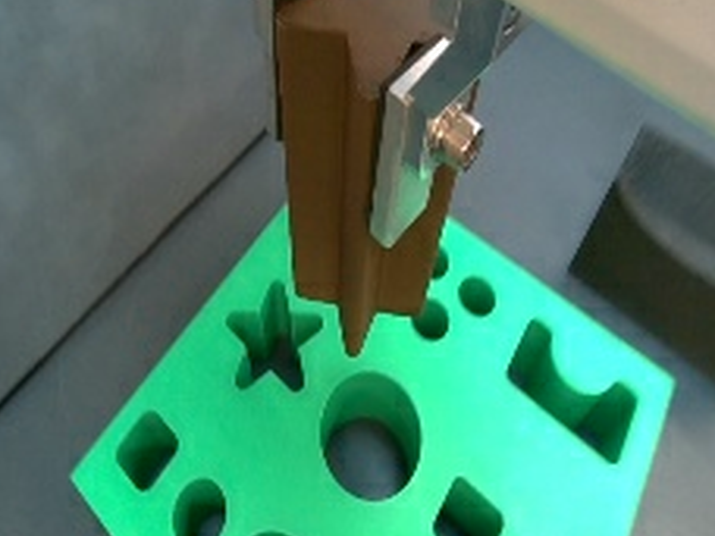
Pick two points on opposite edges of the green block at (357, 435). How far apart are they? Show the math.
Real size ≈ 28.8 cm
Endpoints: (105, 435), (656, 435)
Size in pixels = 656 - 105 = 551 px
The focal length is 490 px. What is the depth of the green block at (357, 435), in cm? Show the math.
Depth = focal length * real size / size in pixels = 490 * 28.8 / 551 = 25.6 cm
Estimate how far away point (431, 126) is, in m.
0.110
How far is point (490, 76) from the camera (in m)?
0.452
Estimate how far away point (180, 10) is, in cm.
37.7
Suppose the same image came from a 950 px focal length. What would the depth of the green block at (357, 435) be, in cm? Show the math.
Depth = focal length * real size / size in pixels = 950 * 28.8 / 551 = 49.7 cm
